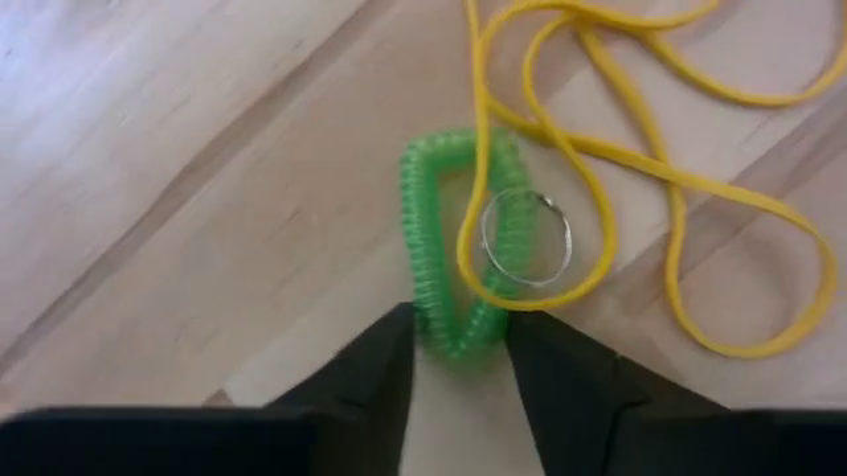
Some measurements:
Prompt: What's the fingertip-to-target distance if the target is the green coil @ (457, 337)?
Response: approximately 0.8 cm

